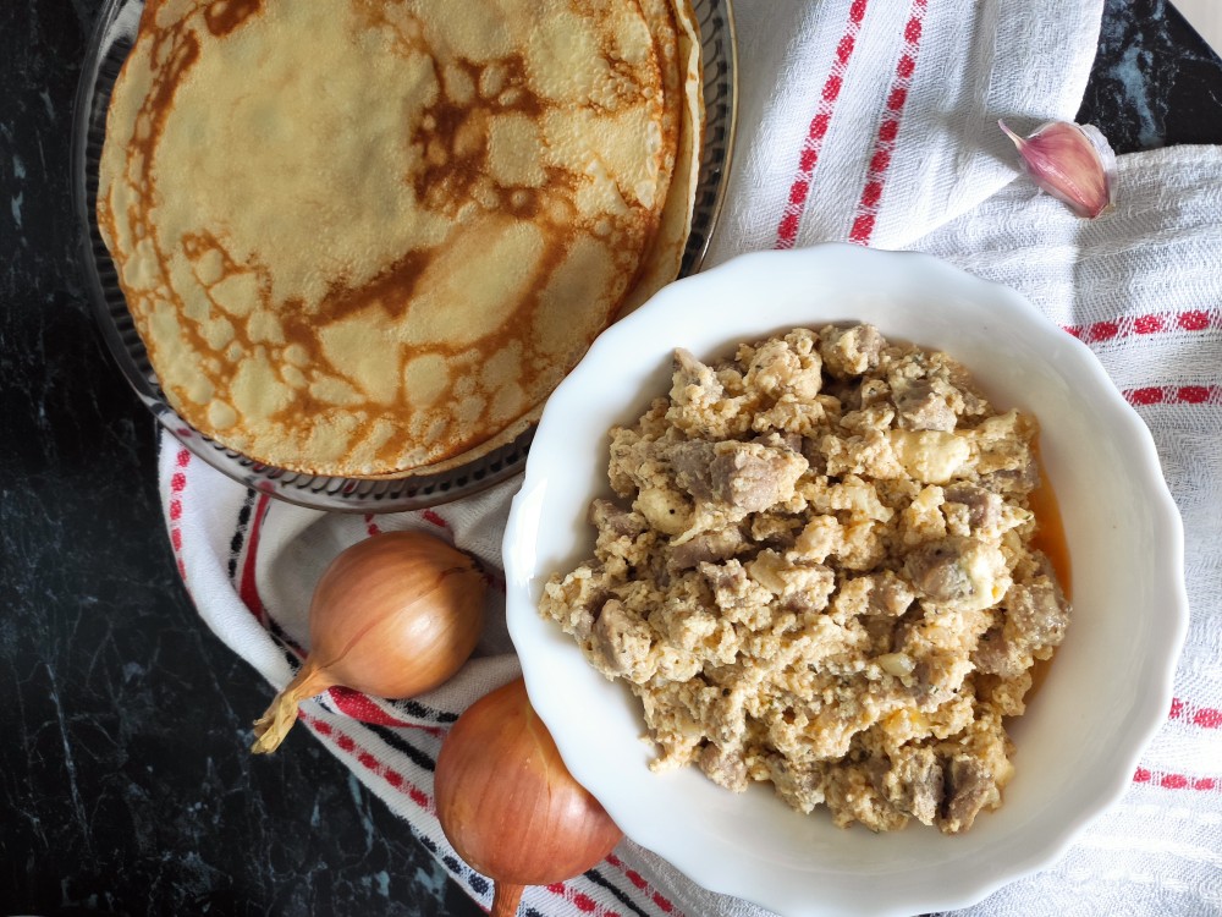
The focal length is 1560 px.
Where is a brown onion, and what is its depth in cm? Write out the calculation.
Pixel: (385, 625)
Endpoints: (251, 747), (468, 556)
Size in the image = sqrt((468 - 251)^2 + (747 - 556)^2) = 289 px
True size: about 9.4 cm
Depth = focal length * true size / size in the image = 1560 * 9.4 / 289 = 50.7 cm
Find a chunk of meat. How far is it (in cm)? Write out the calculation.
Pixel: (737, 472)
Endpoints: (671, 466), (799, 477)
Size in the image = sqrt((799 - 671)^2 + (477 - 466)^2) = 128 px
True size: about 3.4 cm
Depth = focal length * true size / size in the image = 1560 * 3.4 / 128 = 41.4 cm
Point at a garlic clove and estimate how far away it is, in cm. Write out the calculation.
Pixel: (1071, 165)
Endpoints: (998, 121), (1115, 199)
Size in the image = sqrt((1115 - 998)^2 + (199 - 121)^2) = 141 px
True size: about 4.2 cm
Depth = focal length * true size / size in the image = 1560 * 4.2 / 141 = 46.5 cm
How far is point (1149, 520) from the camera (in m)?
0.42
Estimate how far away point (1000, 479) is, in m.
0.43
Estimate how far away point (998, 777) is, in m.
0.43
